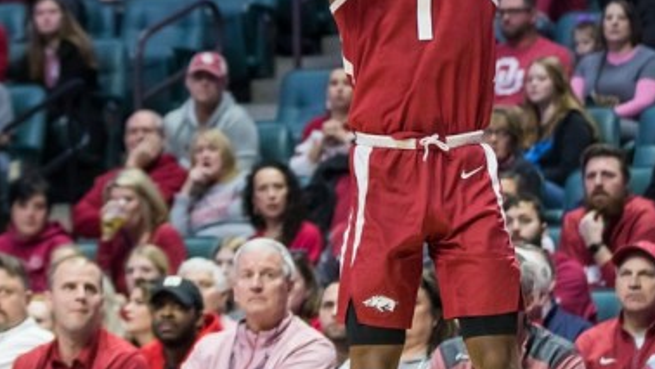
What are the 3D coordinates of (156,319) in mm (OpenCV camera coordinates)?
(-731, 579, 9886)

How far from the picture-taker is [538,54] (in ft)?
40.8

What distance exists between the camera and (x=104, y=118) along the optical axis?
1383cm

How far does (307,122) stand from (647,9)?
2037 mm

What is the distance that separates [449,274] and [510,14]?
20.6 feet

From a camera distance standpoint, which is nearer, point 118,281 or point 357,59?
point 357,59

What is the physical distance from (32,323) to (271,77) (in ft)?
15.8

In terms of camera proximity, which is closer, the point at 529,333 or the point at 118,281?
the point at 529,333

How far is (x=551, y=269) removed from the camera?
371 inches

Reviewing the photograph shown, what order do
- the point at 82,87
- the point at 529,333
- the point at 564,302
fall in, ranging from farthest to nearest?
the point at 82,87 > the point at 564,302 > the point at 529,333

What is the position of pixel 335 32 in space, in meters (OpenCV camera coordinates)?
(0.05, -0.98, 14.79)

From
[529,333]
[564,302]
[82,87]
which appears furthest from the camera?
[82,87]

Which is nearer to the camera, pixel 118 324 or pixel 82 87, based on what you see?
pixel 118 324

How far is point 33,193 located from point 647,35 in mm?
3582

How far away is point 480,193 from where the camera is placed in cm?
648

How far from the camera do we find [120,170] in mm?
12393

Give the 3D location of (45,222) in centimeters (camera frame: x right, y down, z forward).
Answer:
(-149, 20, 1217)

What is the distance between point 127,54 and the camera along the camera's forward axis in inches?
558

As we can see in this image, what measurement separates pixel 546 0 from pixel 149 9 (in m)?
2.55

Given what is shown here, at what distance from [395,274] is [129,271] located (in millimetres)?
4536

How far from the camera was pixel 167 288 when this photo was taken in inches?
386

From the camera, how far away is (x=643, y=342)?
9199 millimetres

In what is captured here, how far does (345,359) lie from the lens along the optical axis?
9527mm
